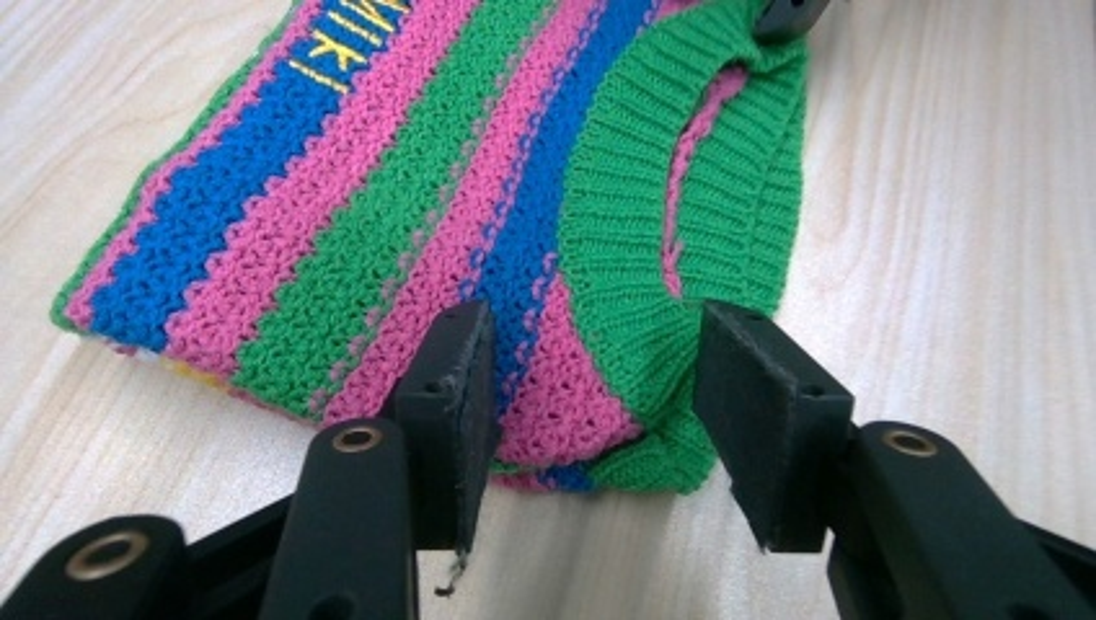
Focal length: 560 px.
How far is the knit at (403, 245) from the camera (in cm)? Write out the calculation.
True size: about 13.8 cm
Edge pixels: (96, 245), (789, 245)
Apparent size = 789 - 96 = 693 px
Distance from the camera = focal length * true size / apparent size = 560 * 13.8 / 693 = 11.2 cm
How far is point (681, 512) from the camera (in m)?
0.113
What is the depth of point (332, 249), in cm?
9.9
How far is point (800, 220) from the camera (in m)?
0.139
